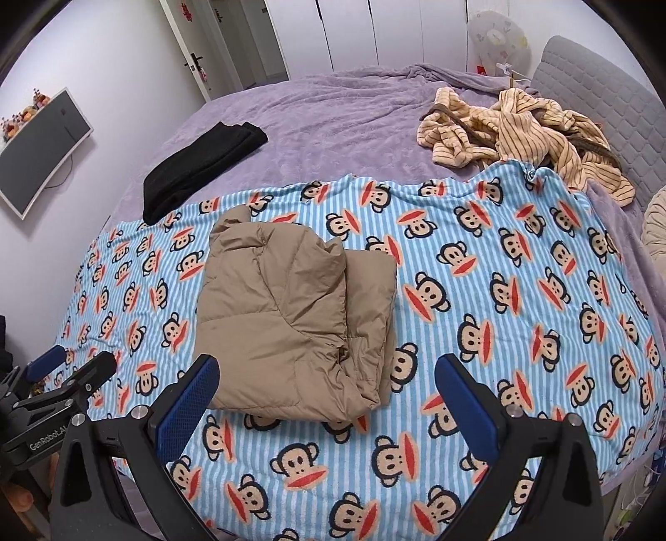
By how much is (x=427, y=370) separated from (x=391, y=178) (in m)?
0.461

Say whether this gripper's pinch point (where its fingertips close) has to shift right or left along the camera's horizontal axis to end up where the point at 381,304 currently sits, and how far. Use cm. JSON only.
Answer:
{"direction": "right", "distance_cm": 6.9}

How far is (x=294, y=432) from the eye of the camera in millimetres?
336

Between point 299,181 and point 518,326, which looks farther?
point 299,181

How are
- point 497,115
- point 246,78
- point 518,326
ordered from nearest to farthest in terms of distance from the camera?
point 518,326, point 497,115, point 246,78

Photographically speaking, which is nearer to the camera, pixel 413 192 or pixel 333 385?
pixel 333 385

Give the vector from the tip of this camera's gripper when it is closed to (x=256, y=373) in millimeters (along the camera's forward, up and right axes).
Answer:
(154, -71, -84)

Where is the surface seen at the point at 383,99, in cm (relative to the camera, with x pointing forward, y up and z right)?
(80.3, 73.4, 23.0)

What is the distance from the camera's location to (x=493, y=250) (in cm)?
42.3

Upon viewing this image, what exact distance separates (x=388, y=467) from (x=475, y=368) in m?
0.204

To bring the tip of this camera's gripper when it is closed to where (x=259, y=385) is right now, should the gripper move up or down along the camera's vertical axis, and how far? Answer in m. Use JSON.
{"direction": "down", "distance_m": 0.083}

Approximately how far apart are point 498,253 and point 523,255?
58 mm

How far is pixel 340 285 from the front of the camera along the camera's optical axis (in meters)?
0.349

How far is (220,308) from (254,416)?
180 mm

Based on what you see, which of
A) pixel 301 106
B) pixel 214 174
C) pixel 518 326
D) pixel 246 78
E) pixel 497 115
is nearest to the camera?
pixel 518 326

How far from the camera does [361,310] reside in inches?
12.91

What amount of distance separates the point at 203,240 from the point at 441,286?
53.7 cm

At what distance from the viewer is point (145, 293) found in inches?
20.28

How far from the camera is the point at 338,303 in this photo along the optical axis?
334 mm

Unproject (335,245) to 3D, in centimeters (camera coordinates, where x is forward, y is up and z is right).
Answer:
(34.5, 5.2, 1.2)

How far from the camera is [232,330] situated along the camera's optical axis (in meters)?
0.321

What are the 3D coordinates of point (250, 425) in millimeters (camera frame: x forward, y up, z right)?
(346, -225, -120)

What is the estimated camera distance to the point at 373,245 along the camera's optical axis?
493 mm

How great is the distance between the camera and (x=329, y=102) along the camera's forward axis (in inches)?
33.26

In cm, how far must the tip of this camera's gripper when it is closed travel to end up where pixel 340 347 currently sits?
19.2

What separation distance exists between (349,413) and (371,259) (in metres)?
0.209

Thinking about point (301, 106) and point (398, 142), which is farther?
point (301, 106)
